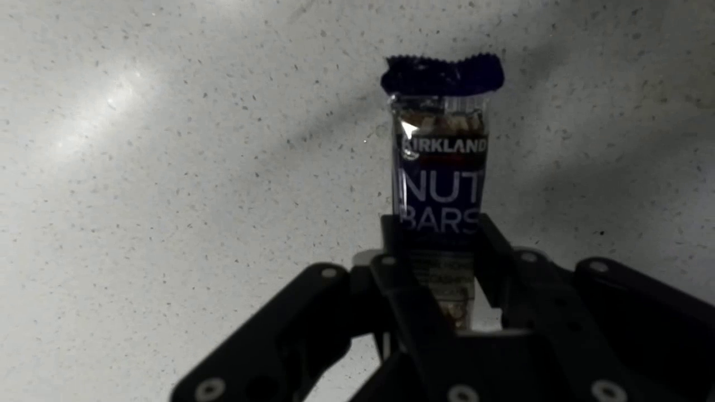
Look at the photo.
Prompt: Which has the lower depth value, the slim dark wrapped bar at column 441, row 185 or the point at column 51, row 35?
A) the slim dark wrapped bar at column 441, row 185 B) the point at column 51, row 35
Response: A) the slim dark wrapped bar at column 441, row 185

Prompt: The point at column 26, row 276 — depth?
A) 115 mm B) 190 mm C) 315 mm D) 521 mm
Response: C) 315 mm

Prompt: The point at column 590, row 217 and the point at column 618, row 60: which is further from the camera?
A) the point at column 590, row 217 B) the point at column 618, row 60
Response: A) the point at column 590, row 217

